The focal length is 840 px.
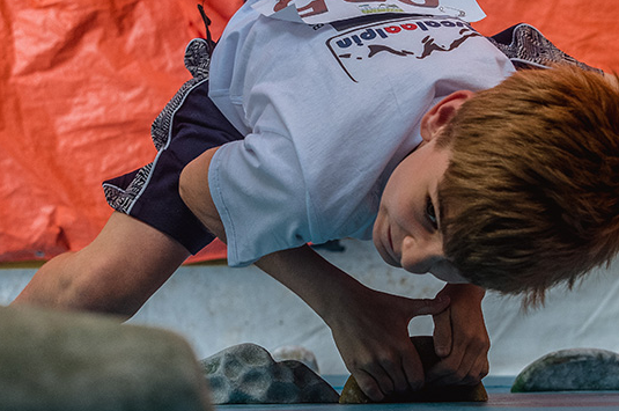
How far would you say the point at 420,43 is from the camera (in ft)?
3.17

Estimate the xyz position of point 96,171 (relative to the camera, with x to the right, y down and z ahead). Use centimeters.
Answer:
(-49, -8, 200)

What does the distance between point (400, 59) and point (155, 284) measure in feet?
1.45

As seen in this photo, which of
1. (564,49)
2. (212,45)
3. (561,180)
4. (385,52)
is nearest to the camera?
(561,180)

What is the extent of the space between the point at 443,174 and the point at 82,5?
1424 mm

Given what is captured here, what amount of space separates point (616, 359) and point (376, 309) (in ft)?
1.49

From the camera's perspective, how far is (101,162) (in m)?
2.00

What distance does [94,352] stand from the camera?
0.32 meters

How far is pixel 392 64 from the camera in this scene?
92 cm

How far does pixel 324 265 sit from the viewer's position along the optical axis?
1052 millimetres

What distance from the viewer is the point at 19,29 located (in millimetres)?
1973

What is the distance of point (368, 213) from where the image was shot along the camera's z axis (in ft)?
2.96

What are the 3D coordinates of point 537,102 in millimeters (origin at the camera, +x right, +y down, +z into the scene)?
(208, -94, 754)

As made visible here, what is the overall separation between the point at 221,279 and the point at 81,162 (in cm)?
44

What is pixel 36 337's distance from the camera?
322 millimetres

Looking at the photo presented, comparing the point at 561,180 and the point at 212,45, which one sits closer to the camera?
the point at 561,180

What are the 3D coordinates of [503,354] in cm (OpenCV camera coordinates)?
(48, 37, 205)

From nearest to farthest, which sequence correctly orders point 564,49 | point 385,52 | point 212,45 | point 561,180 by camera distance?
point 561,180, point 385,52, point 212,45, point 564,49

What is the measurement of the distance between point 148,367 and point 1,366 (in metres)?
0.05

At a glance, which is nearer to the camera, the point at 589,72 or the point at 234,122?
the point at 589,72

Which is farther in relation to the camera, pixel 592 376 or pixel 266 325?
pixel 266 325

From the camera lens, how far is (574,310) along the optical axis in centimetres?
201

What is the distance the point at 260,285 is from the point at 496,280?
1.42 metres
